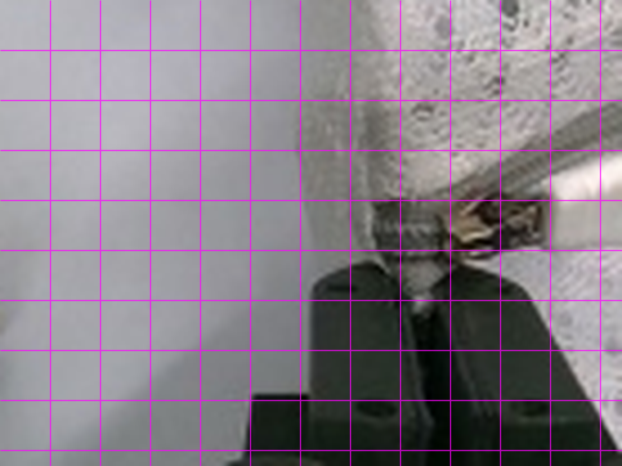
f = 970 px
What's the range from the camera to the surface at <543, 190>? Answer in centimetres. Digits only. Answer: 9.4
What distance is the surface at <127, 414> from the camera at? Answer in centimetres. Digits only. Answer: 12.7
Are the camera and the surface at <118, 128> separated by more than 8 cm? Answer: Yep
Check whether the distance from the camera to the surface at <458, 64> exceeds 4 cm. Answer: Yep
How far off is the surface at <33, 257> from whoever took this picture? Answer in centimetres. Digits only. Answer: 13.5
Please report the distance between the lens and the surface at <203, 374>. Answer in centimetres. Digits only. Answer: 13.0
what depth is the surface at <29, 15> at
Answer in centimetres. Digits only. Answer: 15.0
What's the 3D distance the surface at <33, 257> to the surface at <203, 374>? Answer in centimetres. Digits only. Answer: 2.9
